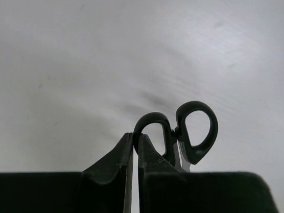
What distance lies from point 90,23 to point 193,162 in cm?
14.7

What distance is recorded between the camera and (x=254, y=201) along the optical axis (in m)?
0.030

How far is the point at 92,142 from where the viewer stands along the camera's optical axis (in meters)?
0.206

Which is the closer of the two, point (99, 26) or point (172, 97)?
point (99, 26)

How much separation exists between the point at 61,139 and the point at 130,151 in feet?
0.391

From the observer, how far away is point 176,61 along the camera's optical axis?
0.191 meters

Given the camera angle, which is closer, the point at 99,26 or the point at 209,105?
the point at 99,26

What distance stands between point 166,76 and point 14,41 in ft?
0.457

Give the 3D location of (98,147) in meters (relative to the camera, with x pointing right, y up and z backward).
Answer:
(-0.045, -0.043, -0.207)

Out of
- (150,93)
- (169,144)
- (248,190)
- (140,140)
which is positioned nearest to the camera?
(248,190)

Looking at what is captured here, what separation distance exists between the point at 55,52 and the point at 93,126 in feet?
0.252

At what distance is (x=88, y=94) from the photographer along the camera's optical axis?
0.193m

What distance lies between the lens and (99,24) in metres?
0.179

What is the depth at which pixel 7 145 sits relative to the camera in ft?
0.658

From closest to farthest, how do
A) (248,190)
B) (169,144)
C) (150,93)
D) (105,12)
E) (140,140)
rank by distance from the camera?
(248,190) → (140,140) → (169,144) → (105,12) → (150,93)

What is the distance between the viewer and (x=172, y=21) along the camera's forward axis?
18.2 centimetres

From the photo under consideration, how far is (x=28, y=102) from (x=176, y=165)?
5.87 inches

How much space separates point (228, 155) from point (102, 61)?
6.66 inches

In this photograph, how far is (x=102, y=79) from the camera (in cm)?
19.1

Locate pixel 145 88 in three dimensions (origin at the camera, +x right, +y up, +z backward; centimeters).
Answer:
(0.4, 1.7, -19.6)

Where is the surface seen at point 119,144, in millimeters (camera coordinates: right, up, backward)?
(-13, -22, -117)

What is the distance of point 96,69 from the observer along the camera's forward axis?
0.188 meters

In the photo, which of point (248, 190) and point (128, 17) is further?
point (128, 17)
